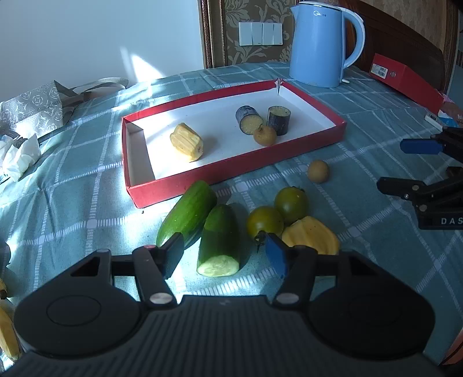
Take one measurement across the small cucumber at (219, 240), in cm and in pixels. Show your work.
Actual size ≈ 3.1 cm
Edges: (201, 240), (239, 241)
Size in the image = √((239 - 201)² + (241 - 240)²) = 38 px
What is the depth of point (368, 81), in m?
0.555
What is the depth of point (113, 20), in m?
0.484
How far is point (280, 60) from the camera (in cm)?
72.0
